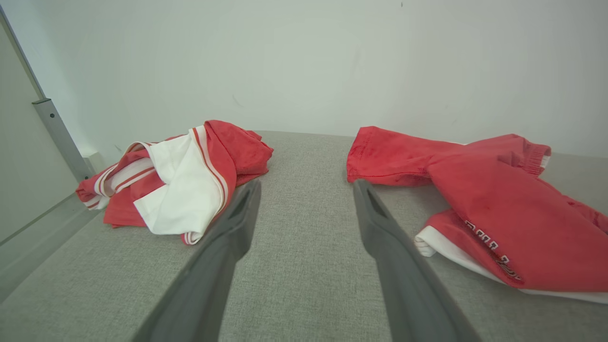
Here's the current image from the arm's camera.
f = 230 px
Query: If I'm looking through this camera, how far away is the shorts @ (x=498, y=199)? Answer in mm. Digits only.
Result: 212
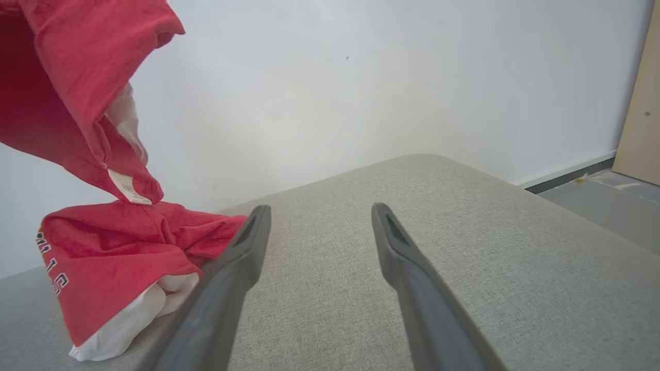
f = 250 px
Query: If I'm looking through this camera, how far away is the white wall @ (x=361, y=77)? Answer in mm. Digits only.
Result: 572
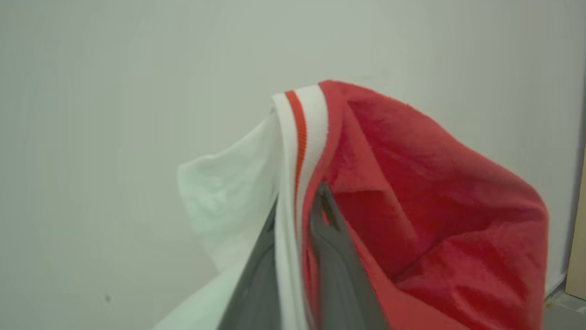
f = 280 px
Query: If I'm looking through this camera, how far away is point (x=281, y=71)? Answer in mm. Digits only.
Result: 397
